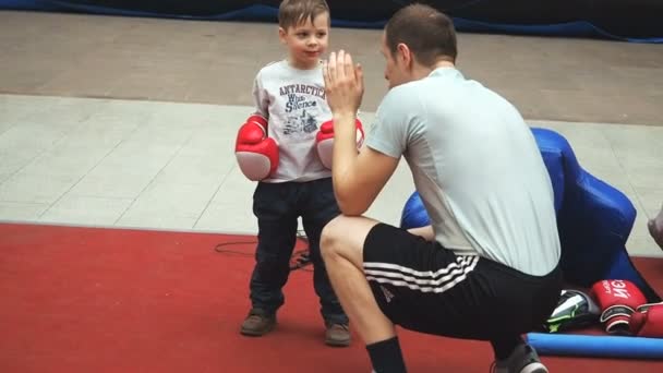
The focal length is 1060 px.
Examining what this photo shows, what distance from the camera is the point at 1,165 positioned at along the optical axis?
595 centimetres

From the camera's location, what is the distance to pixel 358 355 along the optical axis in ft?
12.5

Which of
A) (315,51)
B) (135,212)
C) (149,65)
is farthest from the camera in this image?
(149,65)

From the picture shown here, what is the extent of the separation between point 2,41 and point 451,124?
726 centimetres

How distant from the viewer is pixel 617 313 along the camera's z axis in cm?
404

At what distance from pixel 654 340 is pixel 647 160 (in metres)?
2.86

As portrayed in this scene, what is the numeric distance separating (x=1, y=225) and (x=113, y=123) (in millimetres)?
2008

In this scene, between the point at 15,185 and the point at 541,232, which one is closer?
the point at 541,232

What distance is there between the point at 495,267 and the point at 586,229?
57.3 inches

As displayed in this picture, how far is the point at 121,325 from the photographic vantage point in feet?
12.9

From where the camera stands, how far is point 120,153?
6.27 meters

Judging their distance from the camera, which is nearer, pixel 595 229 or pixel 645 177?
pixel 595 229

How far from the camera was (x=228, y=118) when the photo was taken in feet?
23.6

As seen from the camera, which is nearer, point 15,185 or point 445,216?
point 445,216

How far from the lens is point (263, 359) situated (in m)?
3.72

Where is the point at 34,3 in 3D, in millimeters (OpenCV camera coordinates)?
(-3109, -1911, 11141)

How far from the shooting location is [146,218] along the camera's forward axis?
5164mm

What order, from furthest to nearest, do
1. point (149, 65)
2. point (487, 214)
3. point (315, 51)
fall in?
point (149, 65) → point (315, 51) → point (487, 214)

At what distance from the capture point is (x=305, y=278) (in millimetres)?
4484

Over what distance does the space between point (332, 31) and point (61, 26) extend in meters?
2.66

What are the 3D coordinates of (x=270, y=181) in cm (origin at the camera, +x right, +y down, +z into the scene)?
(-22, -2, 383)

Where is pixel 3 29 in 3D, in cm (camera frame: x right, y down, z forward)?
(-308, -147, 1002)

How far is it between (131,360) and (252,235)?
1443 mm
